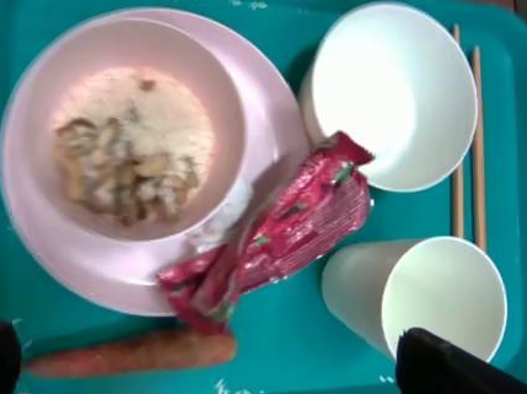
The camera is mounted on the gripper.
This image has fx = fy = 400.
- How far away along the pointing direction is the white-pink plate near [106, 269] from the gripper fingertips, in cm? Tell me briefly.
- Estimated 12.3 cm.
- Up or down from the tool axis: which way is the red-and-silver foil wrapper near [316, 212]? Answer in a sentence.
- Move the gripper down.
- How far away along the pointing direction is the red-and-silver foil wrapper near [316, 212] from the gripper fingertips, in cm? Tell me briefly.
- Estimated 11.7 cm.
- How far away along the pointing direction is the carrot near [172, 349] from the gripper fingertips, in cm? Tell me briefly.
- Estimated 10.2 cm.
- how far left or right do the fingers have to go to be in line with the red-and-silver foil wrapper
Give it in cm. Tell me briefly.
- 5.7 cm to the right, approximately.
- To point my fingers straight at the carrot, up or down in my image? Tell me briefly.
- Down, in its own frame.
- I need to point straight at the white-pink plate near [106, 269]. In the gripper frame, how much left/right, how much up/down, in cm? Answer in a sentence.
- It's 6.1 cm to the left and 6.7 cm down.
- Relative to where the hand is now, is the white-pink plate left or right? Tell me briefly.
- Hmm, left.
